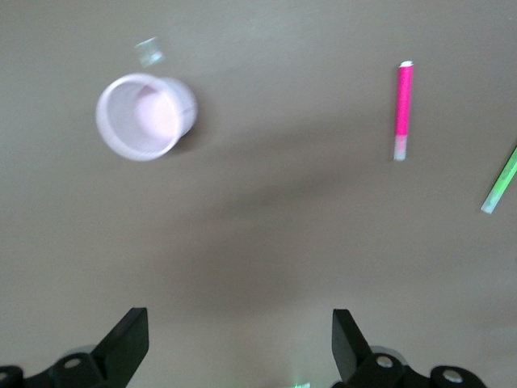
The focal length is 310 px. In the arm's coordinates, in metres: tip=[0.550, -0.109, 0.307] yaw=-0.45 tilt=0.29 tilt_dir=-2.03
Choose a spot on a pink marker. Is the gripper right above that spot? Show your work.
Pink marker: pixel (406, 66)
Where the gripper would land: (253, 160)
Error right in the image ≈ 0.203 m
Error up in the image ≈ 0.123 m
Image right, in the arm's axes = (cos(yaw), sin(yaw)) = (cos(-0.45), sin(-0.45)) = (0.900, -0.435)
Image up, in the arm's axes = (-sin(yaw), cos(yaw)) = (0.435, 0.900)
Move = error right * image right + error up * image up = 0.203 * (0.900, -0.435) + 0.123 * (0.435, 0.900) = (0.236, 0.022) m
Goal = tip + move = (0.550, -0.109) + (0.236, 0.022) = (0.786, -0.087) m
Length of the move = sqrt(0.236^2 + 0.022^2) = 0.237 m
Lined up (within 0.02 m)? 0.237 >= 0.02, so no
